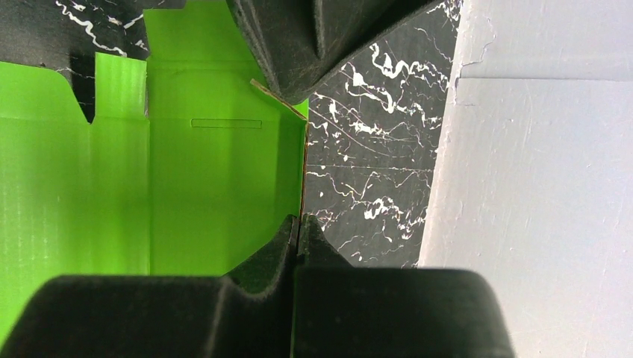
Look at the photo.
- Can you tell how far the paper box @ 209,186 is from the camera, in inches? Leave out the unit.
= 6.2
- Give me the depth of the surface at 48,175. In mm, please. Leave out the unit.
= 140
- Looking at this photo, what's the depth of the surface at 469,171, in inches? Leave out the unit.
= 20.5
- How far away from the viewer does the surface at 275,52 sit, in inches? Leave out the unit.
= 4.4
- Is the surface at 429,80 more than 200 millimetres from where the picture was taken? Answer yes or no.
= Yes
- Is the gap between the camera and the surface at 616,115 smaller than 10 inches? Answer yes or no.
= No
